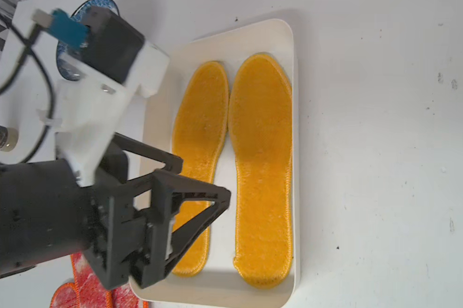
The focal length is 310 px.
how long is the yellow insole located at x=260, y=110
Measure in meters.
Answer:
0.235
Tell me how wide the yellow insole located at x=260, y=110 is. Measure in meters.
Answer:
0.057
